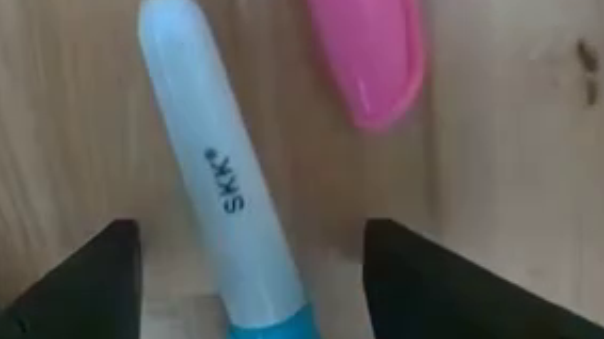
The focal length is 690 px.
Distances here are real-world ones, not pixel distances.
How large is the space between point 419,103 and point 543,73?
0.02 m

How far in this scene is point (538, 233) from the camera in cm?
11.8

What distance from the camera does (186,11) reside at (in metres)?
0.09

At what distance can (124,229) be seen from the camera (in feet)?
0.33

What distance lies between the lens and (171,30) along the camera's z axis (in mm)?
92

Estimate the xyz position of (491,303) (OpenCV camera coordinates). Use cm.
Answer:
(2.0, 1.4, 8.0)

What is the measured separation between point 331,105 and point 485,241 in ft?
0.11

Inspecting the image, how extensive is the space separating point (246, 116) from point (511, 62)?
0.04m

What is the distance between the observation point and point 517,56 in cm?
10.7

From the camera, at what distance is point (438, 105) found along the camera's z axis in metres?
0.11

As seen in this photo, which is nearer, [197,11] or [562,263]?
[197,11]

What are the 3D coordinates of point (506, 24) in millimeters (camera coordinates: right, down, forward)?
(29, -21, 105)

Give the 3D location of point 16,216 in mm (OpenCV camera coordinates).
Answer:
(-45, 7, 103)

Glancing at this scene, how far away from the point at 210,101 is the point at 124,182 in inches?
0.82

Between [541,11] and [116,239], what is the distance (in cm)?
6.9

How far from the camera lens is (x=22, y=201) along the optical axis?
103mm

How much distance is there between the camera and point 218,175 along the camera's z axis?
3.82 inches

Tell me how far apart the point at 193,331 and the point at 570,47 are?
0.07m

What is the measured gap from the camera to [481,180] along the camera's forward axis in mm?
113
